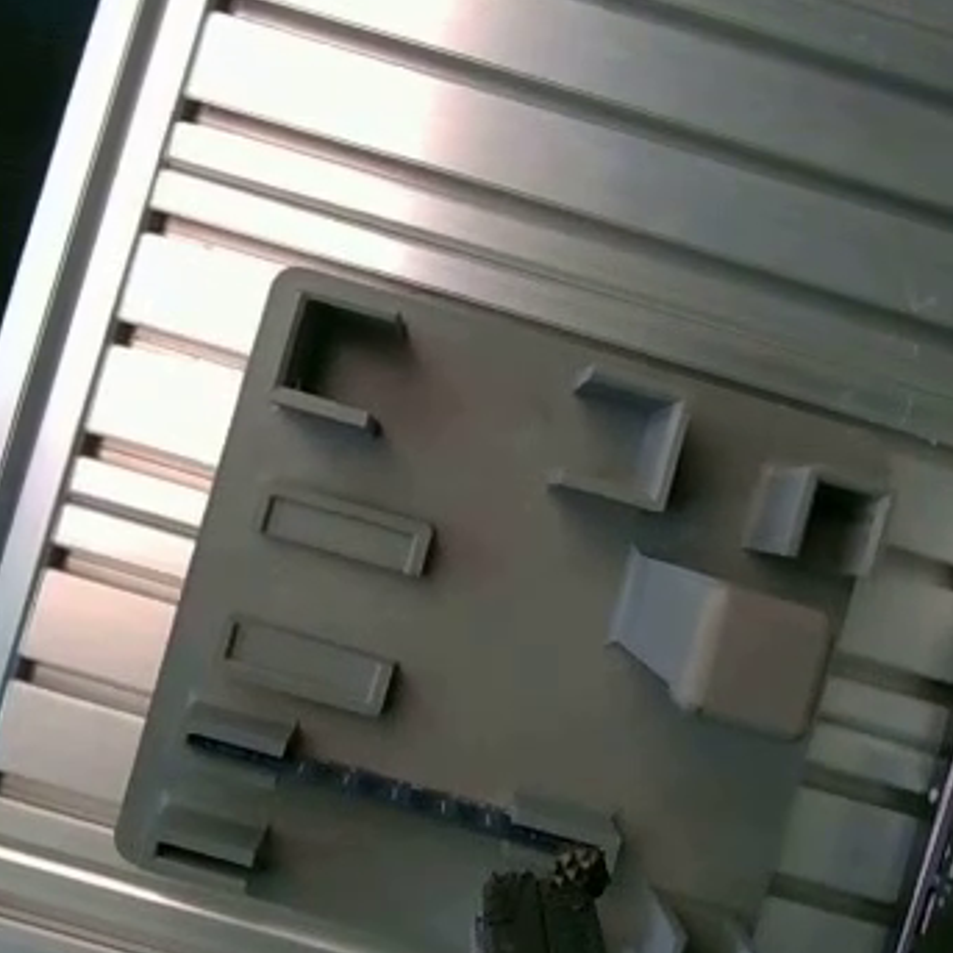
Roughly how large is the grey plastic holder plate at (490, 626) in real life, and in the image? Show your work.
Actual size ~ 20.8 cm
Edges: (419, 942), (594, 348)
Apparent size = sqrt((594 - 419)**2 + (942 - 348)**2) = 619 px
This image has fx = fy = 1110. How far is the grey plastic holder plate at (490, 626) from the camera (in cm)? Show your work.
Depth = focal length * actual size / apparent size = 1110 * 20.8 / 619 = 37.3 cm
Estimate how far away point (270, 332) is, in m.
0.371
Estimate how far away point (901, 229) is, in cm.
37.8
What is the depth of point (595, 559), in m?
0.370
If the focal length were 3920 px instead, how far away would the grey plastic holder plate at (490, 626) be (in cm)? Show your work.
Depth = focal length * actual size / apparent size = 3920 * 20.8 / 619 = 131.7 cm
